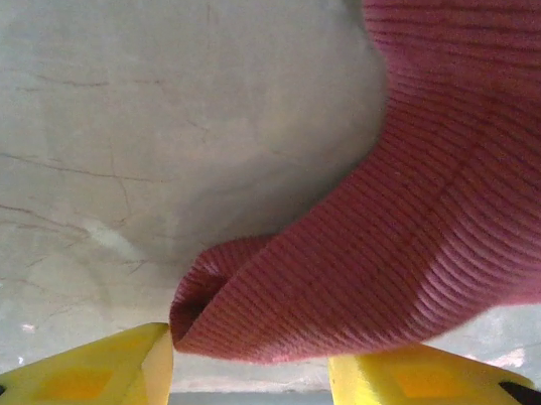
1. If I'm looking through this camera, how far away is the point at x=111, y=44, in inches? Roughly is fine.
2
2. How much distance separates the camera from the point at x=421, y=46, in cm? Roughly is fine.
5
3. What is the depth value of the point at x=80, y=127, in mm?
61
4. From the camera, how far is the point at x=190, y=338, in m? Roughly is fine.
0.08
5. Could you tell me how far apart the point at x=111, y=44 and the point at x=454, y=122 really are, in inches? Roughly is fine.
2
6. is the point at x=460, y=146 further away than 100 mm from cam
no
